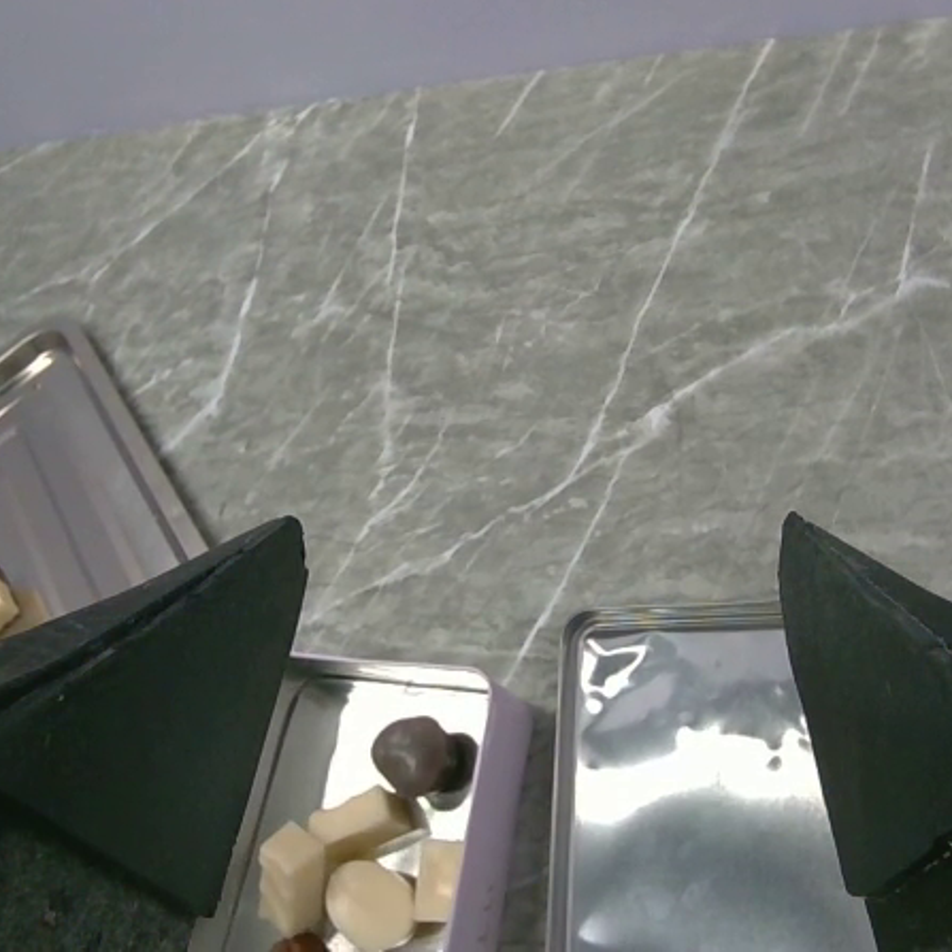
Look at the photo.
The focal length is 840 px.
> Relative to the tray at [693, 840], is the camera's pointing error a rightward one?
No
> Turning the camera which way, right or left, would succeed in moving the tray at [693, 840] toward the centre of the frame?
Right
